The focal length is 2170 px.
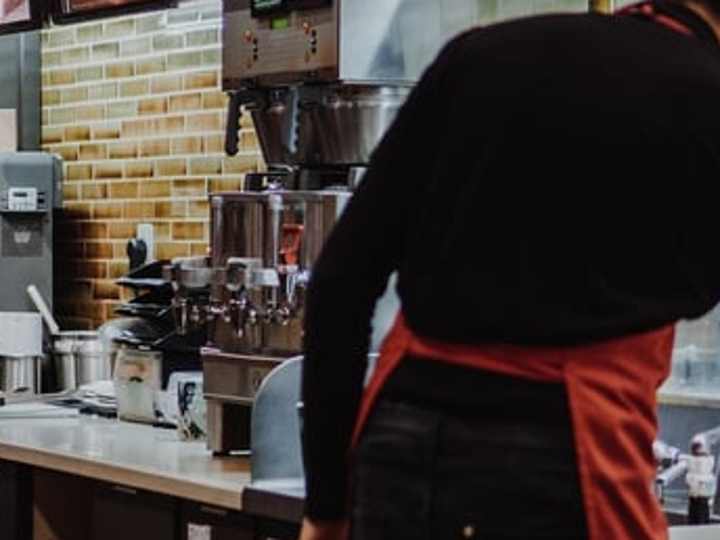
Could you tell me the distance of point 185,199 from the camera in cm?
624

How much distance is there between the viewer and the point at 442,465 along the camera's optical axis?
2777 millimetres

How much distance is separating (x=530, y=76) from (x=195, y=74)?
138 inches

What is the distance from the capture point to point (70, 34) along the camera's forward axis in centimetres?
685

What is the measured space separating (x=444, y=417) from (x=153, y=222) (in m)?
3.68

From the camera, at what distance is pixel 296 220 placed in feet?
14.6

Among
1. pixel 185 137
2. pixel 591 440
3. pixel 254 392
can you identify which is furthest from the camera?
pixel 185 137

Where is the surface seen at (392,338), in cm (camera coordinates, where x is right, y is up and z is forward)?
(4, -9, 293)

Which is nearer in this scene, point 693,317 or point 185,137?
point 693,317

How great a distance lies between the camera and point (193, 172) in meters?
6.20

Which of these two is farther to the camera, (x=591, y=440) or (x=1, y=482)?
(x=1, y=482)

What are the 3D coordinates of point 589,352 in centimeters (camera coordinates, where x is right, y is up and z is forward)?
(28, -10, 272)

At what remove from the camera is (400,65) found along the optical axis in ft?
14.8

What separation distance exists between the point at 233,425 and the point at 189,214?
1.63 m

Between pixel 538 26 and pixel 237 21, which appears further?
pixel 237 21

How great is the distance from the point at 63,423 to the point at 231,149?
1.13 m

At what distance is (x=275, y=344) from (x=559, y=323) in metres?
1.83

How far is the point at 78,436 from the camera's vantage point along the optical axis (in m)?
5.20

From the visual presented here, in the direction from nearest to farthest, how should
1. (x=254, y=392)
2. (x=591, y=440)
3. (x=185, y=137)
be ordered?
1. (x=591, y=440)
2. (x=254, y=392)
3. (x=185, y=137)

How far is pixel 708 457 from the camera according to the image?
3.70m

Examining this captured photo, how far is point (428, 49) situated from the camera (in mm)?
4549

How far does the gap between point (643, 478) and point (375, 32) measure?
1.88m

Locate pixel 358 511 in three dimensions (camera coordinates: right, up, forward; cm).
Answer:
(0, -32, 294)
